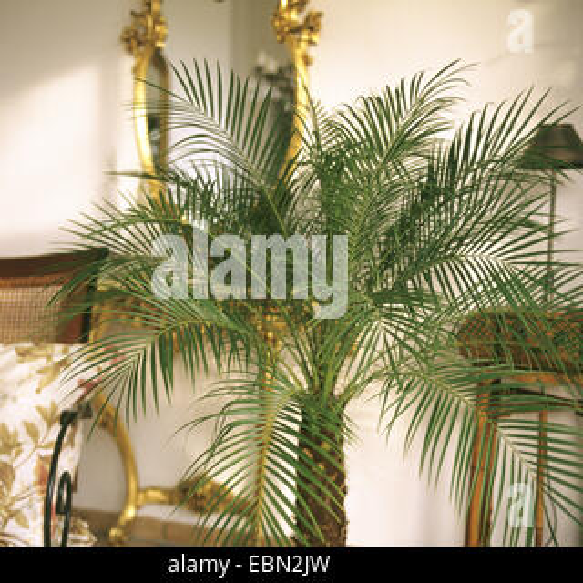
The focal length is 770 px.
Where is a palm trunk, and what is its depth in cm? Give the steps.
Position in the image: (330, 478)
Opposite edges: (323, 545), (330, 405)
Apparent size = √((330 - 323)² + (545 - 405)²) = 140 px
Real size ≈ 31.7 cm
Depth = focal length · real size / apparent size = 770 · 31.7 / 140 = 174.3 cm
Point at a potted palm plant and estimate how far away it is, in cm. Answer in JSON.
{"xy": [383, 272], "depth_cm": 169.7}
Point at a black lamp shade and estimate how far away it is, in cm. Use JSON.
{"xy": [556, 150], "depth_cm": 188.0}
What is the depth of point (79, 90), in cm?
252.3
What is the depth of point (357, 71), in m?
2.207
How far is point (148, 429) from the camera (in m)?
2.433
